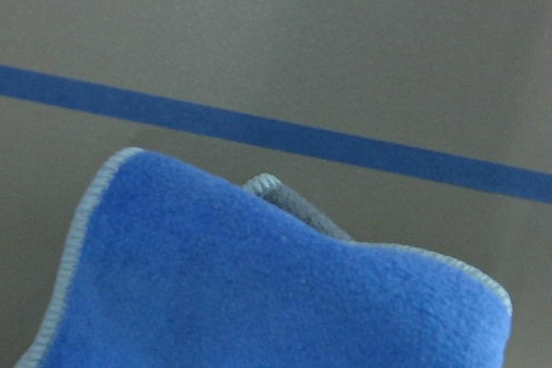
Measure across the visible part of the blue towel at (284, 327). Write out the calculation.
Actual size ≈ 13.8 cm
Edges: (40, 327), (508, 327)
Apparent size = 508 - 40 = 468 px
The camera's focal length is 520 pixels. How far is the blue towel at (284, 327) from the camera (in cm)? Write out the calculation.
Depth = focal length · actual size / apparent size = 520 · 13.8 / 468 = 15.3 cm
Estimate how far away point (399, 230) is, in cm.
18.6
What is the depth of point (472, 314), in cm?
14.4
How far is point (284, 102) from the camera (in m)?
0.18
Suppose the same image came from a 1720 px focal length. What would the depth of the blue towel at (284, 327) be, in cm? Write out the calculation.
Depth = focal length · actual size / apparent size = 1720 · 13.8 / 468 = 50.7 cm
